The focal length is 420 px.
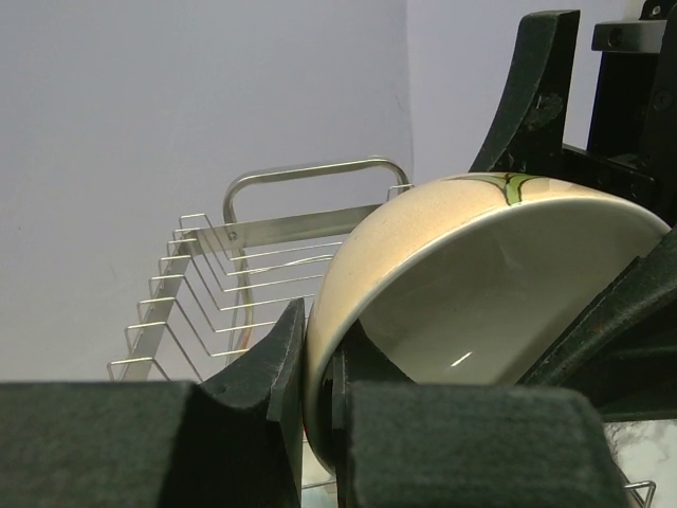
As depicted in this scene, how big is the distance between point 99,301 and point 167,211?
0.423ft

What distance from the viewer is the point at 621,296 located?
10.0 centimetres

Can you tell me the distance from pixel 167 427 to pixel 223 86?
54.2 cm

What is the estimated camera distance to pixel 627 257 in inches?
4.67

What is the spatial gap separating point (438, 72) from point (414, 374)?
0.640 metres

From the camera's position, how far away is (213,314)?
22.66 inches

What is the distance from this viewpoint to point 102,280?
0.469 metres

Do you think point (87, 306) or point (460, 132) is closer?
point (87, 306)

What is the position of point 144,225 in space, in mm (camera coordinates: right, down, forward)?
(-233, -39, 486)

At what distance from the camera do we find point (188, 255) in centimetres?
39.4

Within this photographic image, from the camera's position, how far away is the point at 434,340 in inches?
6.35

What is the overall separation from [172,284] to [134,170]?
0.189m

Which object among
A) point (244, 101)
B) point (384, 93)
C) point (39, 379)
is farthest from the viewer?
point (384, 93)

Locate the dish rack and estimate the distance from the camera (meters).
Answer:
[308, 220], 0.444 meters

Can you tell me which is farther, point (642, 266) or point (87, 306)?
point (87, 306)

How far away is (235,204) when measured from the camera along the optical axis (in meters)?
0.534

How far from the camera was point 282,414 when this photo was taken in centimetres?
6.6

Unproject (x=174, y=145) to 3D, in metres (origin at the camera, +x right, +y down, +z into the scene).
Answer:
(-0.198, -0.134, 0.485)
